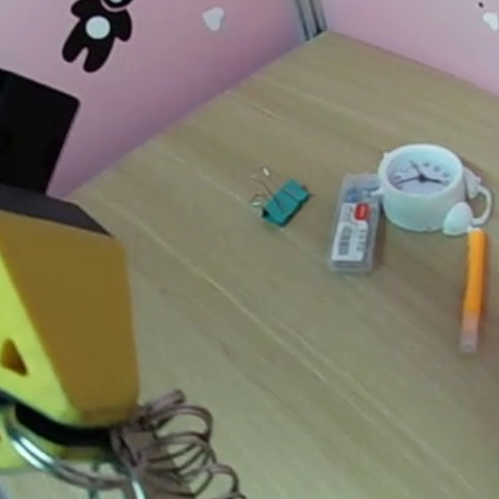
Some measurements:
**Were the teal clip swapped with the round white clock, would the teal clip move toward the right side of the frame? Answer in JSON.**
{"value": "yes"}

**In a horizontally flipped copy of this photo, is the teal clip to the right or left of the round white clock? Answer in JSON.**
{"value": "right"}

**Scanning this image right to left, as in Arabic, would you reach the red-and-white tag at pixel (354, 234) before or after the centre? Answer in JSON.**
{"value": "before"}

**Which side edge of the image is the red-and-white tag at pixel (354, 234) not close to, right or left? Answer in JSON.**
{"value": "left"}

